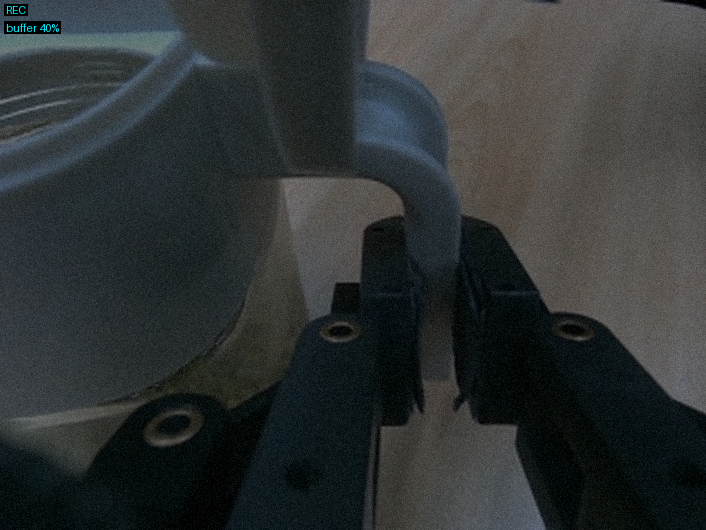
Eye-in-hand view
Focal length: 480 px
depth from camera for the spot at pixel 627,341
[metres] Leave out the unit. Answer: 0.148
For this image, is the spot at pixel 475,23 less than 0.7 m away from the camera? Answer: yes
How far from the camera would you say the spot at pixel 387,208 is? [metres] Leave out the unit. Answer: 0.192
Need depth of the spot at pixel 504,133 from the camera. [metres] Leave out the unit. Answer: 0.221
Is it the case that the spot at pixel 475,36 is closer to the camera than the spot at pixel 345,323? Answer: no
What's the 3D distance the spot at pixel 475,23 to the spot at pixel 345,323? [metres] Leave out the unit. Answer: 0.293
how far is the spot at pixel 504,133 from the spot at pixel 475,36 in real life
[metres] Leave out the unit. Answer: 0.104
